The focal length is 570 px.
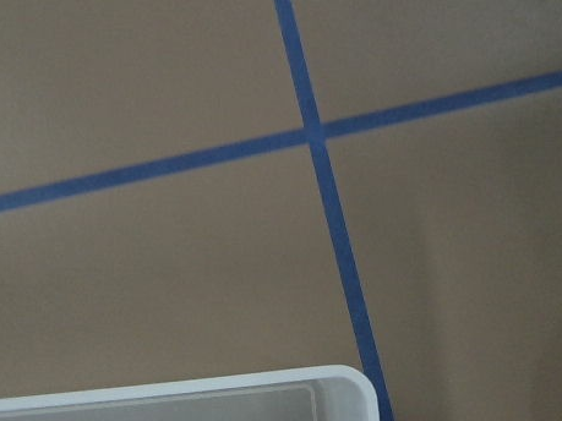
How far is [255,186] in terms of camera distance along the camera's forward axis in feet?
1.073

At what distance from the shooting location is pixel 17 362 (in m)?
0.305

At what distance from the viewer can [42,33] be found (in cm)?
34.0

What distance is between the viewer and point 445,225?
326 millimetres

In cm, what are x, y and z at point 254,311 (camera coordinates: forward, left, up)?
(31.4, 1.5, -5.6)

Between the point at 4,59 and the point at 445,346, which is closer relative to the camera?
the point at 445,346

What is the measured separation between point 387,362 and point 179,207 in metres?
0.145

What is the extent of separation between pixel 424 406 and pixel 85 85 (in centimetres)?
26.5

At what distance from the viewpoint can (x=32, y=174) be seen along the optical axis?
1.065 ft

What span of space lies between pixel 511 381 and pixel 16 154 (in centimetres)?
30.6

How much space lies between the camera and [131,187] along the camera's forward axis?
32.5cm

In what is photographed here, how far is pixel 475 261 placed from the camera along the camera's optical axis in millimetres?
323

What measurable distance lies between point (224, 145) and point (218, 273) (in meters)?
0.074

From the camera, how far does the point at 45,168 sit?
325 millimetres

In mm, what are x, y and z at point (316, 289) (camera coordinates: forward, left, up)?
(317, -20, -44)

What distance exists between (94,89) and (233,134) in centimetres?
8.5

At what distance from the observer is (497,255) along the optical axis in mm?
324

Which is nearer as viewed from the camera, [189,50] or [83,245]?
[83,245]

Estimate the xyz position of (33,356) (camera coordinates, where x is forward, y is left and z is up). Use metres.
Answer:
(0.306, 0.135, -0.080)

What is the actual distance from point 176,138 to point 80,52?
78 millimetres
